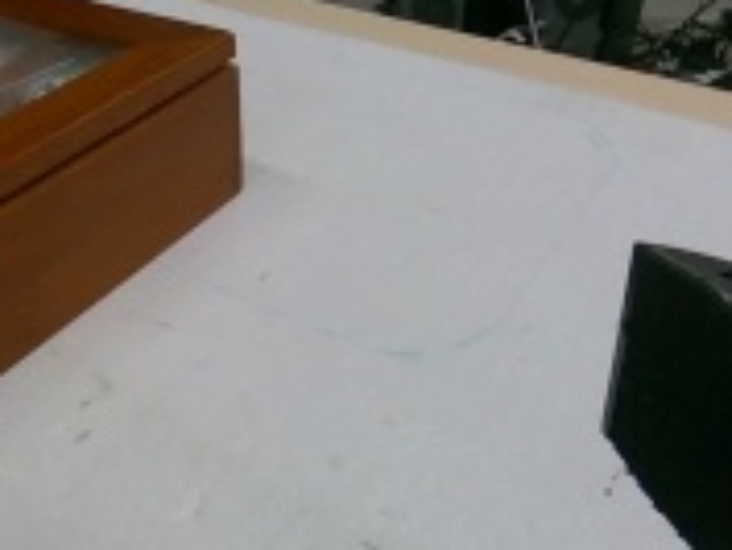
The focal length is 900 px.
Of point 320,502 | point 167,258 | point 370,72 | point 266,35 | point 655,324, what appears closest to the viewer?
point 655,324

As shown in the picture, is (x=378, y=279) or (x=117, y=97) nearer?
(x=117, y=97)

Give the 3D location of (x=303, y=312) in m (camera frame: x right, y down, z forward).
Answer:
(-0.020, 0.012, 0.287)

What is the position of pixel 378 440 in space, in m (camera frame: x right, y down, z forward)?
(0.003, 0.045, 0.245)

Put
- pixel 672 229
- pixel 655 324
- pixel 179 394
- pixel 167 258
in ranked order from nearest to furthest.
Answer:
pixel 655 324, pixel 179 394, pixel 167 258, pixel 672 229

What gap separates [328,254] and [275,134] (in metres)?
0.089

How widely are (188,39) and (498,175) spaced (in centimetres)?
13.0

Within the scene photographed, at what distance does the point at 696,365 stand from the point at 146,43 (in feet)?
0.813

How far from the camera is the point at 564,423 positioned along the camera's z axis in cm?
25.4

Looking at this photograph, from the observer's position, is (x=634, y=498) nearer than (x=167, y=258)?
Yes

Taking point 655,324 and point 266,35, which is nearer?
point 655,324

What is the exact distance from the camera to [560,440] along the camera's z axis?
0.818 feet

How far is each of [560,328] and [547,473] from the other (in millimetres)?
61

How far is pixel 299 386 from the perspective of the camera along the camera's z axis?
260mm

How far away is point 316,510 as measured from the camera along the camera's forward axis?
0.223 metres

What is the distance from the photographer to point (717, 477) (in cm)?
9.6

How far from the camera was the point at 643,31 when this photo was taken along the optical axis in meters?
2.096

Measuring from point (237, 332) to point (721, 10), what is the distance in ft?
7.513

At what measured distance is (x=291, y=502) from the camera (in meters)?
0.225

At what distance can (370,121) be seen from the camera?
0.393m

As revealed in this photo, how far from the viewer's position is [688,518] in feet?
0.331

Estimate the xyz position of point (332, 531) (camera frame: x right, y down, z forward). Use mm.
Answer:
(-8, 63, 219)

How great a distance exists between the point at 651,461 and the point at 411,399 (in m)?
0.153
